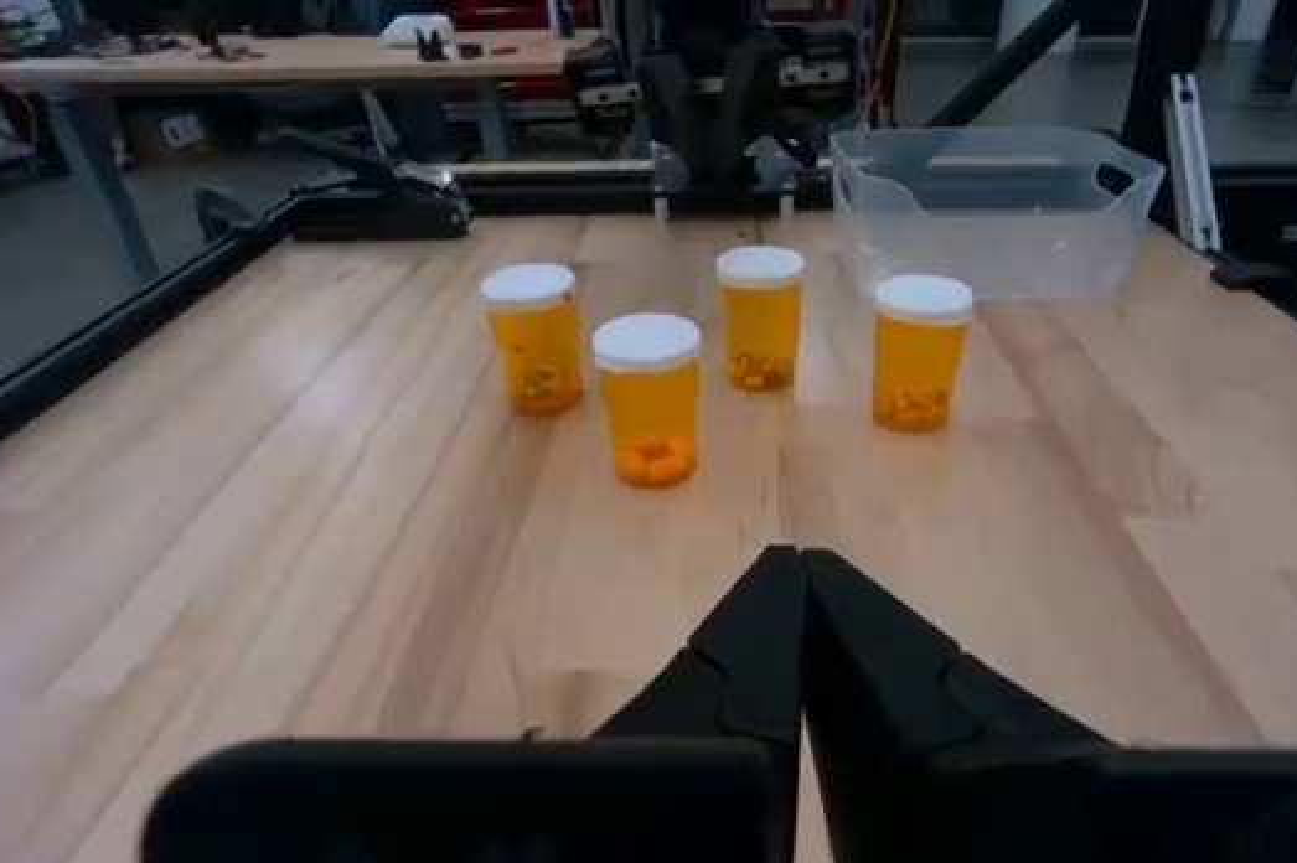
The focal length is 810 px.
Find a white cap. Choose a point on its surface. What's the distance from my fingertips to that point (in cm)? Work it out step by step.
Where the fingertips would meet: at (815, 595), depth ≈ 11.0 cm
White cap: at (648, 343), depth ≈ 34.1 cm
Ahead = object depth - fingertip depth = 34.1 - 11.0 = 23.1 cm
Right of the fingertips ≈ -4.9 cm
Down from the fingertips ≈ -6.6 cm
Straight-line distance = √(ahead² + right² + down²) = √(23.1² + (-4.9)² + (-6.6)²) = 24.5 cm
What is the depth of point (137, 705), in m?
0.266
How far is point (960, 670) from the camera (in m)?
0.070
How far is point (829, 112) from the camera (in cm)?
52.7
